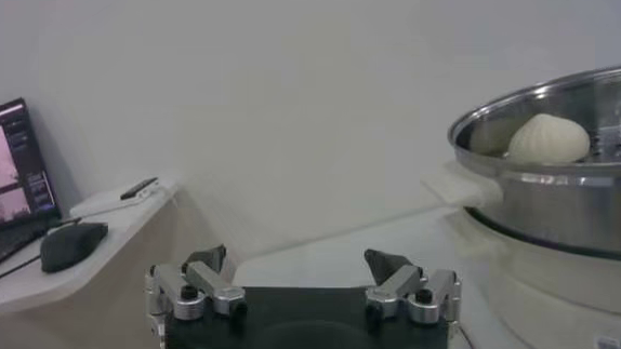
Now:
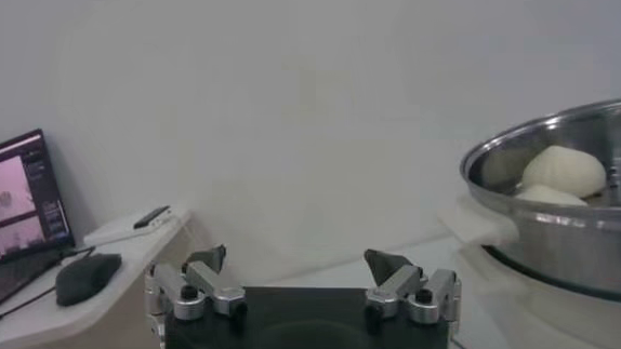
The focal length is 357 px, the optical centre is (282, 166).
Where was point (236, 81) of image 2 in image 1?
[224, 50]
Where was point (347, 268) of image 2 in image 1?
[335, 240]
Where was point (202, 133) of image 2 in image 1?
[190, 104]
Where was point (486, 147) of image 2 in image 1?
[475, 115]
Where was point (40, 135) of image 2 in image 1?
[22, 104]
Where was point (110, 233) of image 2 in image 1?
[97, 204]
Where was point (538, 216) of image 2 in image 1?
[523, 177]
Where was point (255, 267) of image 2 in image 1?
[244, 239]
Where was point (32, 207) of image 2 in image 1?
[16, 179]
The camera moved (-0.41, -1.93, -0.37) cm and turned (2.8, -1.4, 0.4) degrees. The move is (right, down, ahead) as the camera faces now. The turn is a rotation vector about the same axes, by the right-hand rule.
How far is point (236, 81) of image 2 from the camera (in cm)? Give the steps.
In image 1: (224, 50)
Lens distortion: small
With the camera's turn undone = (224, 50) rotated by (-2.8, 1.4, -0.4) degrees = (233, 70)
Disparity in y = 70 - 81 = -11 px
Pixels from centre = 70 - 166 = -96 px
Depth = (focal length * move down - pixels from centre * move ahead) / disparity = (357 * (-1.93) - (-96) * (-0.37)) / (-11) = (-689.01 - 35.52) / (-11) = -724.53 / (-11) = 65.9 cm
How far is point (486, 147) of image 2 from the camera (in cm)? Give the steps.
In image 1: (475, 115)
Lens distortion: small
With the camera's turn undone = (475, 115) rotated by (-2.8, 1.4, -0.4) degrees = (485, 131)
Disparity in y = 131 - 147 = -16 px
Pixels from centre = 131 - 166 = -35 px
Depth = (focal length * move down - pixels from centre * move ahead) / disparity = (357 * (-1.93) - (-35) * (-0.37)) / (-16) = (-689.01 - 12.95) / (-16) = -701.96 / (-16) = 43.9 cm
